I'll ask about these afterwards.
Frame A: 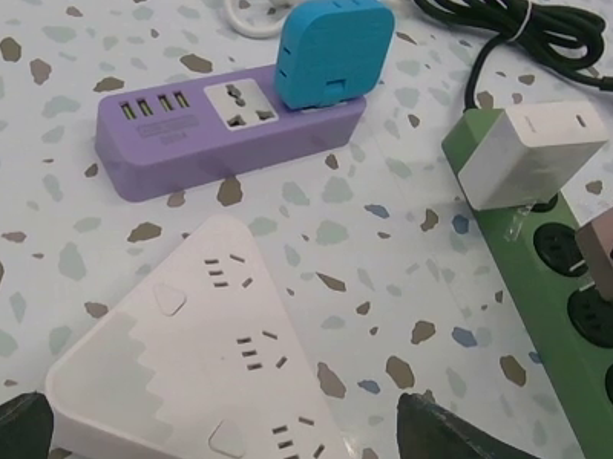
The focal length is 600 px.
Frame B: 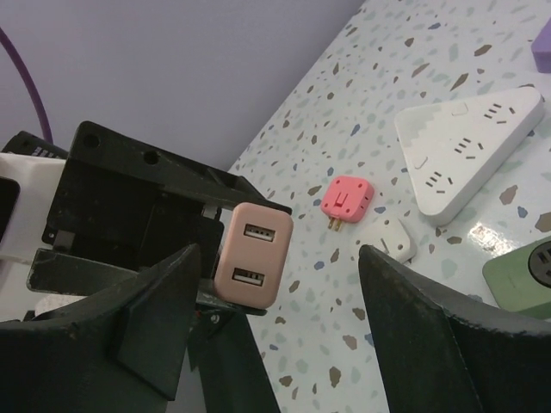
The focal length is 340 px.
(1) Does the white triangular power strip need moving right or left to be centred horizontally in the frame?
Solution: left
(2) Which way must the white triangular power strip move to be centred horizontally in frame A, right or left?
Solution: right
